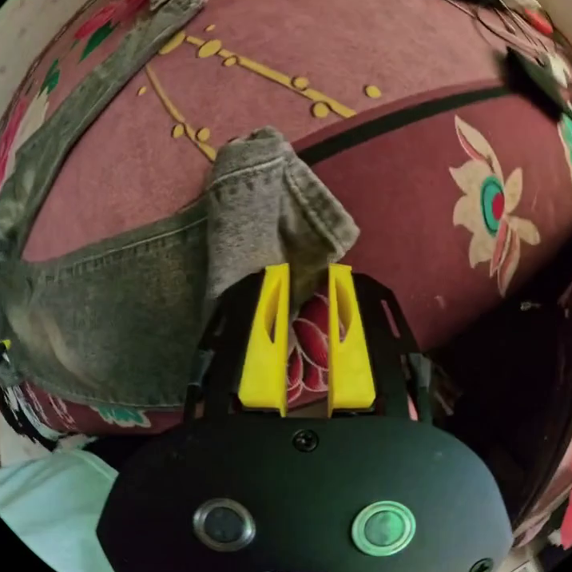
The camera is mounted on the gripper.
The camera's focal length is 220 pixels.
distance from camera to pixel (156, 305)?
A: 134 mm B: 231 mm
B: 231 mm
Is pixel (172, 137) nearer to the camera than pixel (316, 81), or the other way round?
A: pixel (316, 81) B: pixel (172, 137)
A: pixel (316, 81)
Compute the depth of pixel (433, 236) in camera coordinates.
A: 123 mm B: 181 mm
B: 181 mm
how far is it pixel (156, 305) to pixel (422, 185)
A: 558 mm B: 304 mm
B: 304 mm
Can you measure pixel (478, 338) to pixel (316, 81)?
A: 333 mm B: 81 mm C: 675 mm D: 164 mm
A: 333 mm
